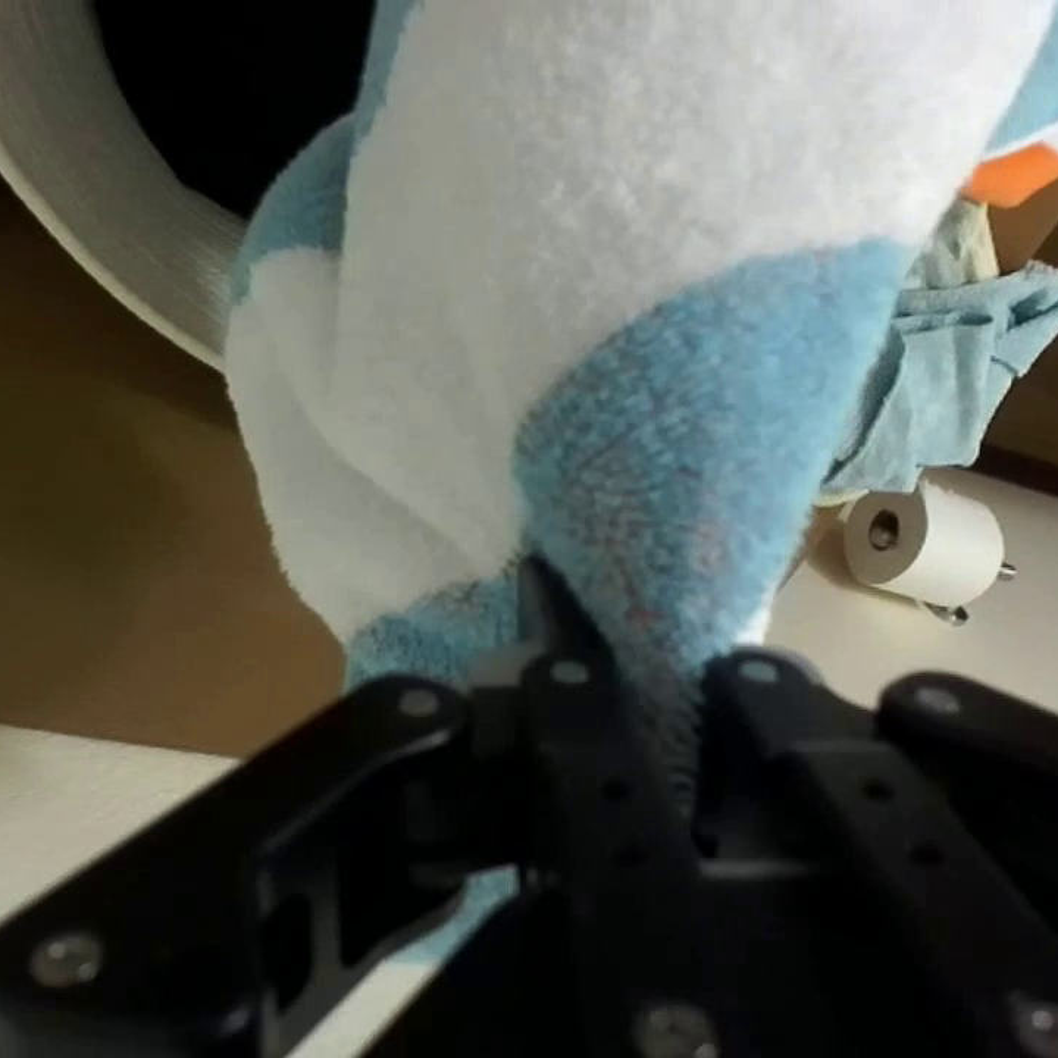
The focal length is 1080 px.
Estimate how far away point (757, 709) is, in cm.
12.3
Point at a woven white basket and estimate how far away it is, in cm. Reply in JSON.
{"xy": [144, 229], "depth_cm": 56.6}
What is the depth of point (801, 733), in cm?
11.5
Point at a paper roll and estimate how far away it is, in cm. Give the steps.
Position in the image: (920, 534)
Edge pixels: (909, 597), (941, 489)
Size in pixels = √((941 - 909)² + (597 - 489)²) = 113 px
Actual size ≈ 11.5 cm
Depth = focal length × actual size / size in pixels = 1080 × 11.5 / 113 = 109.9 cm
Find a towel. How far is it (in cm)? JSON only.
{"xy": [581, 247], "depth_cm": 13.8}
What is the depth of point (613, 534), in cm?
14.0
